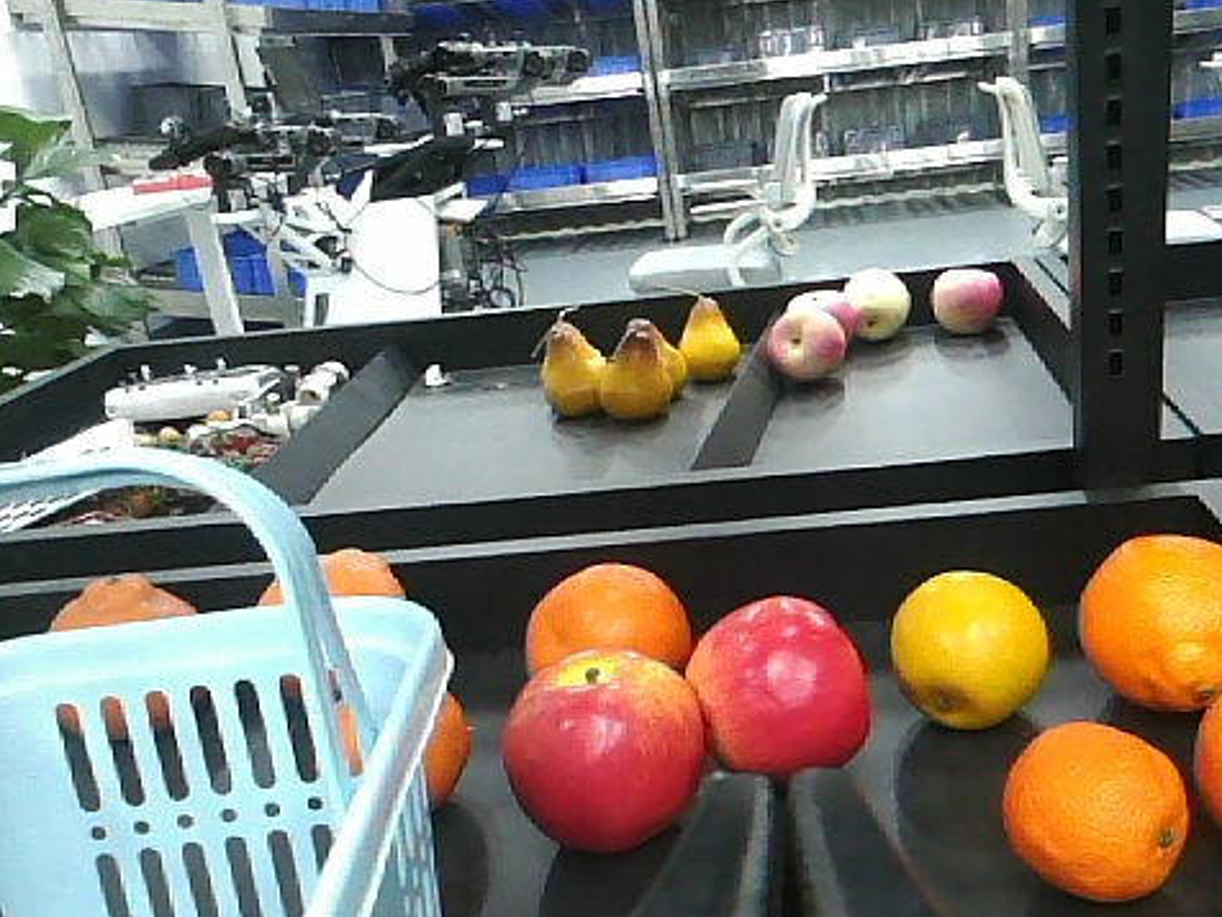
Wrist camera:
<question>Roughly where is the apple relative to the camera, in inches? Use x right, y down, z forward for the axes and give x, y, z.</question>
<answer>-3.1, 3.1, 22.9</answer>
